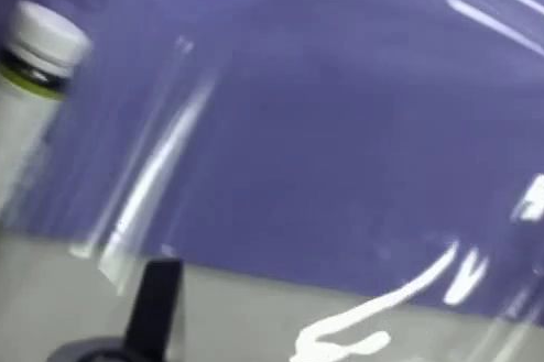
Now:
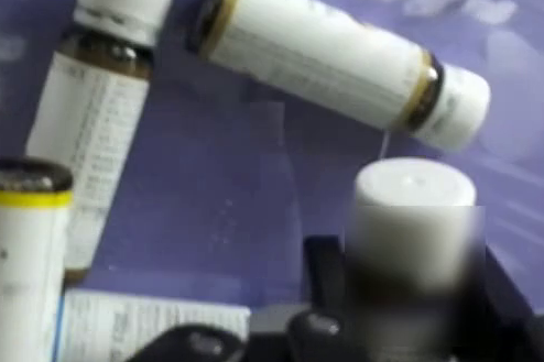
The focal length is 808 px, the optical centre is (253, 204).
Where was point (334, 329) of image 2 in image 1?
on the gripper
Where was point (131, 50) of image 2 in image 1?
out of view
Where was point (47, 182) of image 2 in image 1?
out of view
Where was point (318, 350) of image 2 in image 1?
on the gripper
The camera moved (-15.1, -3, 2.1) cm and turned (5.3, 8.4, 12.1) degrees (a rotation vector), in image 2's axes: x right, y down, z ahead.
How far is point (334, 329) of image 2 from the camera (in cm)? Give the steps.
Same point in image 1: it moves with the camera, so can't triangulate
Depth ~ 12.7 cm
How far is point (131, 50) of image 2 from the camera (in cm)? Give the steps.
Same point in image 1: out of view, so can't triangulate
Depth ~ 18.4 cm
